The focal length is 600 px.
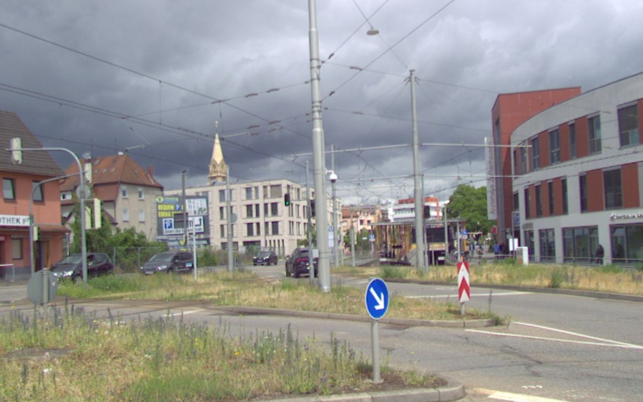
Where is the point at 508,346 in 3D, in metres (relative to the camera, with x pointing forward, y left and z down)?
(9.29, -2.85, 2.17)

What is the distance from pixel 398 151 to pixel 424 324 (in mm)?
21314

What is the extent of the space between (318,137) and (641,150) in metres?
31.3

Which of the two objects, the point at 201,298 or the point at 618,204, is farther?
the point at 618,204

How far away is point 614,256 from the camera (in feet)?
141

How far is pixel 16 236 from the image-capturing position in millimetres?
34675

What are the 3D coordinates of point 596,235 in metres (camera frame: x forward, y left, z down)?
(44.87, -19.79, 2.45)

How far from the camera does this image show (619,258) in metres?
42.9

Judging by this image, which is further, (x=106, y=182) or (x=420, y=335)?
(x=106, y=182)

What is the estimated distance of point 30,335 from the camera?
837 centimetres

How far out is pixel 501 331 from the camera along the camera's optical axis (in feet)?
36.0

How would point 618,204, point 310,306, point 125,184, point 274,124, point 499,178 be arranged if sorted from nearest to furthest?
point 310,306, point 274,124, point 618,204, point 499,178, point 125,184

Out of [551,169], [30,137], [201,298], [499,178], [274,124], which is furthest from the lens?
[499,178]

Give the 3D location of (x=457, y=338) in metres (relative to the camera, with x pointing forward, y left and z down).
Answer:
(10.13, -2.25, 2.24)

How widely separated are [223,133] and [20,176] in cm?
2240

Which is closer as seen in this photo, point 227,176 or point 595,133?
point 227,176

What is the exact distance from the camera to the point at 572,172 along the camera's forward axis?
47.0 metres

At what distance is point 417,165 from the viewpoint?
31347 mm

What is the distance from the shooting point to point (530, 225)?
54078 millimetres

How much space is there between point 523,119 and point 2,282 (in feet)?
162

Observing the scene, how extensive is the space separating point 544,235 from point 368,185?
2546 cm

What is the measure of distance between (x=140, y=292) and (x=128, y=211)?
5790 cm

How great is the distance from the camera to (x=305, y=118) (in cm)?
1792
